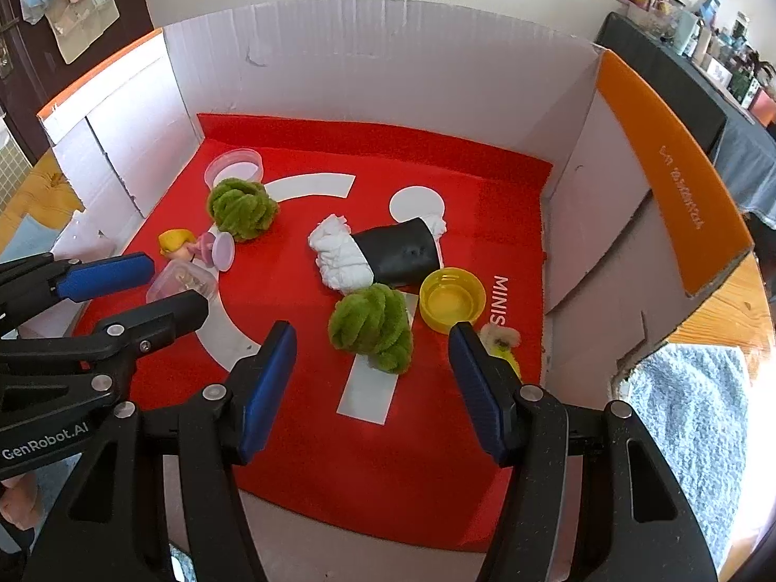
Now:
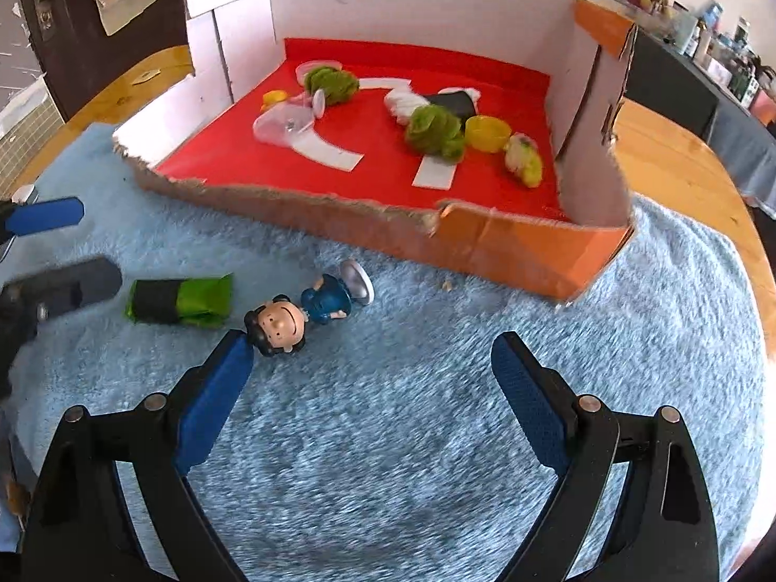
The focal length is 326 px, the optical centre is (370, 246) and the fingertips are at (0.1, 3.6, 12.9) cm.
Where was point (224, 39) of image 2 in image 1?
[111, 146]
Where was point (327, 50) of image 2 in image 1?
[250, 132]
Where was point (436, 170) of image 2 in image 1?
[371, 381]
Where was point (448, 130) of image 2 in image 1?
[384, 337]
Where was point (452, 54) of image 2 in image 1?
[414, 136]
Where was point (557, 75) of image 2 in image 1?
[562, 165]
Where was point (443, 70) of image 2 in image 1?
[402, 156]
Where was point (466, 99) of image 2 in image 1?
[425, 234]
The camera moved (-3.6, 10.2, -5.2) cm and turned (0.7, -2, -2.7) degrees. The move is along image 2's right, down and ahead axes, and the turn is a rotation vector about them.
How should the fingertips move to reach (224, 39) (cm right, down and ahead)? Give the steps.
In image 1: (111, 146)
Lens distortion: too large to triangulate
Estimated depth ≈ 20.9 cm
Right of the camera ≈ -12.0 cm
Down from the camera ≈ -17.1 cm
Offset = (right, down, depth) − fingertips = (-12.0, -17.1, 20.9) − (0.1, 3.6, 12.9) = (-12.1, -20.7, 8.0) cm
Between the fingers? no
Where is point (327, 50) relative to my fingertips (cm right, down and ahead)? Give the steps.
In image 1: (250, 132)
Lens distortion: too large to triangulate
Estimated depth ≈ 27.1 cm
Right of the camera ≈ -4.1 cm
Down from the camera ≈ -18.9 cm
Offset = (right, down, depth) − fingertips = (-4.1, -18.9, 27.1) − (0.1, 3.6, 12.9) = (-4.2, -22.5, 14.2) cm
Between the fingers? no
